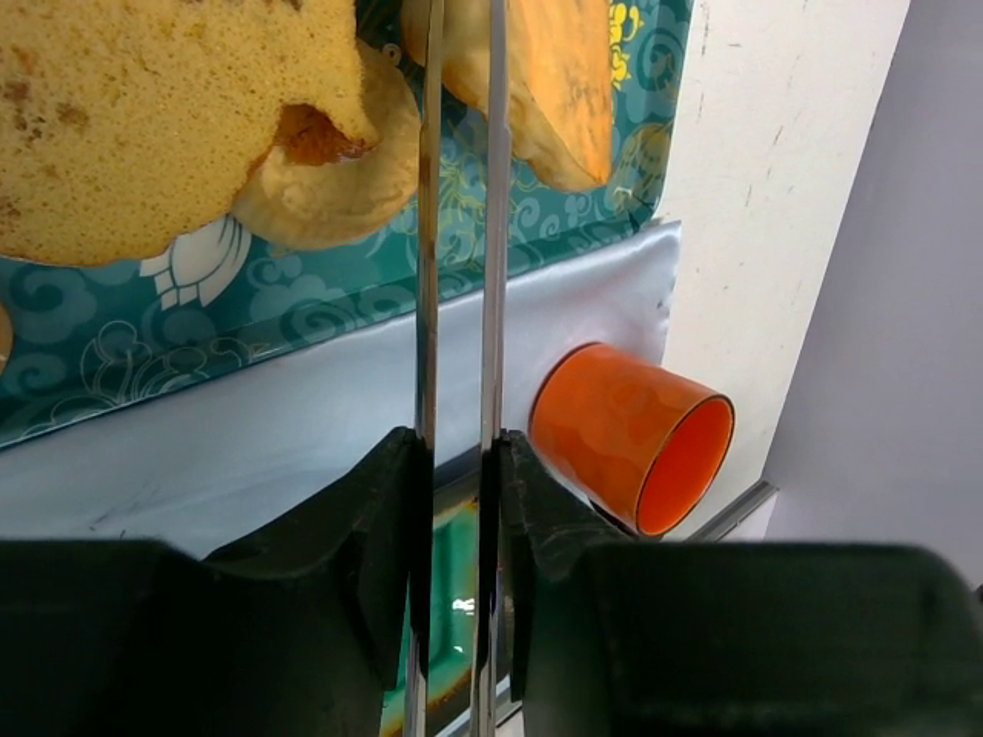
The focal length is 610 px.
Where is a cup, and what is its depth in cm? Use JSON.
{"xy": [633, 430], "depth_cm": 30.9}
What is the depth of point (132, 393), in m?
0.189
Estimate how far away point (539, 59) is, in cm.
18.2
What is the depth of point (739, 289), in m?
0.471
